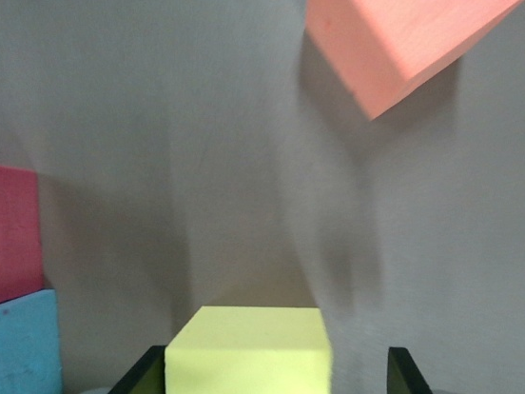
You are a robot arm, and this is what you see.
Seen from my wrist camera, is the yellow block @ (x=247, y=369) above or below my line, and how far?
Roughly 18 millimetres up.
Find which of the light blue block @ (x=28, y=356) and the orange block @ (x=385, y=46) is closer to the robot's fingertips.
Go with the light blue block.
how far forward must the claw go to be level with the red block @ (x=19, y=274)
11 millimetres or so.
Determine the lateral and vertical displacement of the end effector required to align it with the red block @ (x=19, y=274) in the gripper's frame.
The gripper should go 123 millimetres left and 41 millimetres up.
